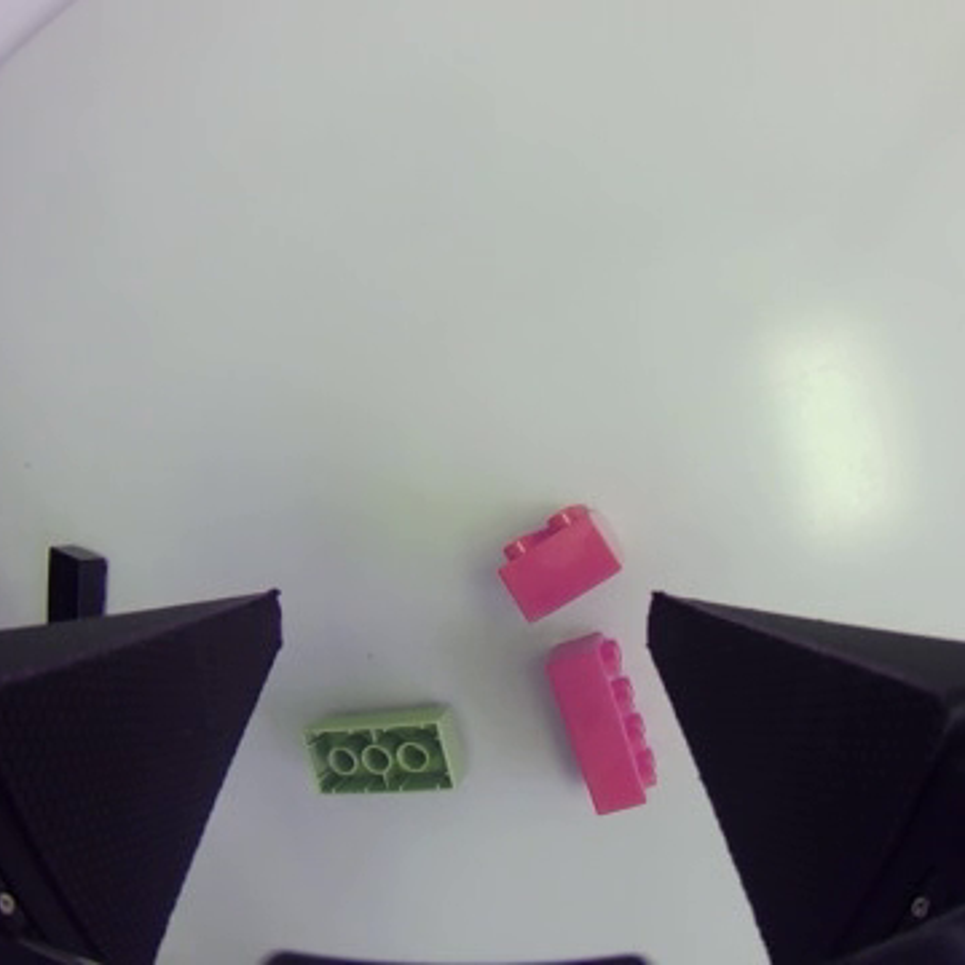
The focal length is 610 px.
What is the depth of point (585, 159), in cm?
23.9
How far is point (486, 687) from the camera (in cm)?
23.4
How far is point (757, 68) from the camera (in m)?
0.221
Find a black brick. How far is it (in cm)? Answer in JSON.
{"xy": [76, 580], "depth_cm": 26.9}
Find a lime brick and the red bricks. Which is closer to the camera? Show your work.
Lime brick: at (384, 757), depth ≈ 22.7 cm
Red bricks: at (558, 561), depth ≈ 16.9 cm
Comparison: 16.9 < 22.7
Closer to the camera: red bricks
